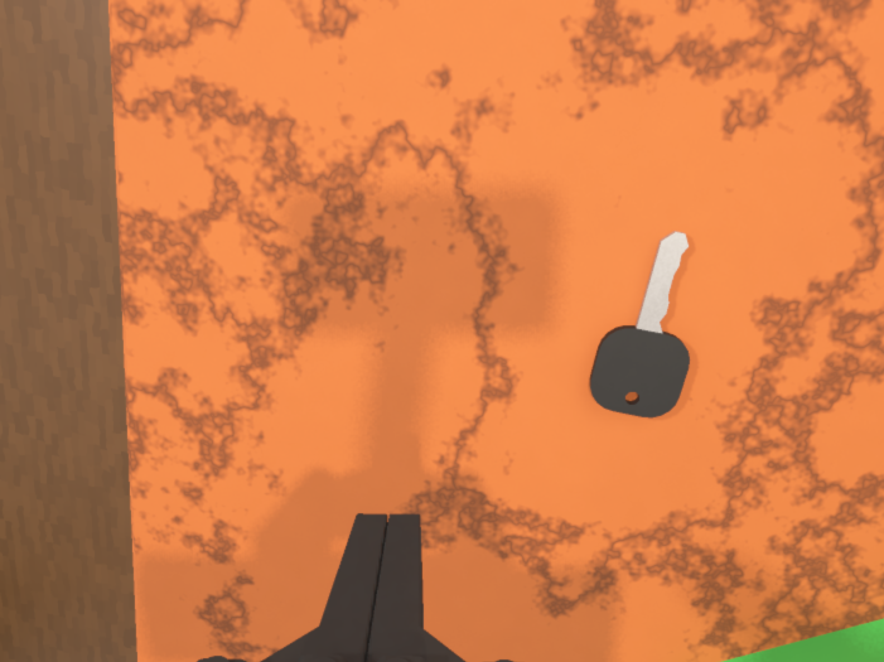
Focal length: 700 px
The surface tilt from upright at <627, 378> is 90 degrees.
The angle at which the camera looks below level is 71 degrees.
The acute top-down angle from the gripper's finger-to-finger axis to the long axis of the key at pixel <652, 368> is 79 degrees.
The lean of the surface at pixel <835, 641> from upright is 0 degrees.
